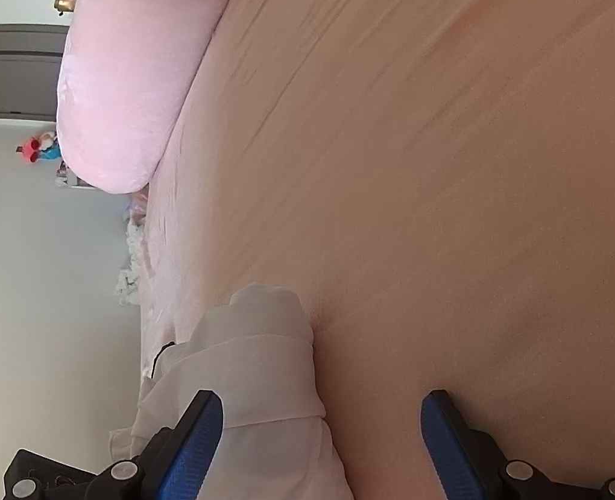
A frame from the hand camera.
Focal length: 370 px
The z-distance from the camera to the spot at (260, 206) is 29.3 centimeters.
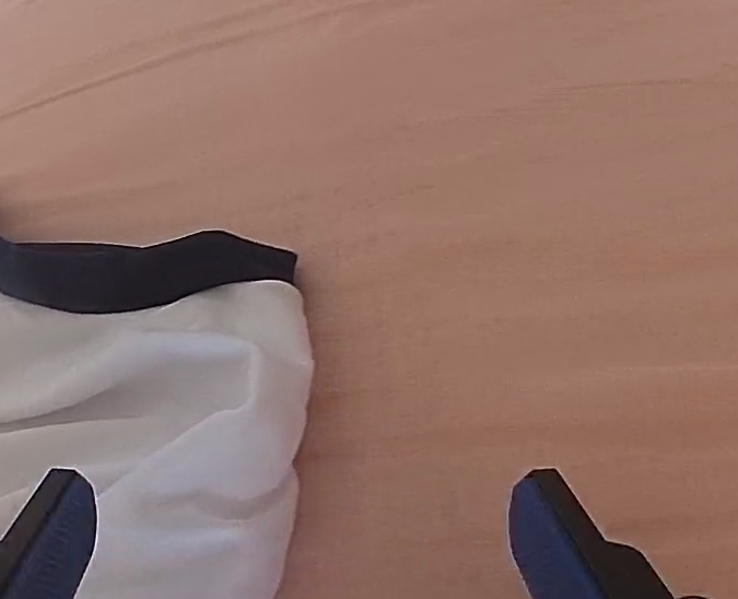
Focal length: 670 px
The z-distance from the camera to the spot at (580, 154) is 17.0 centimeters.
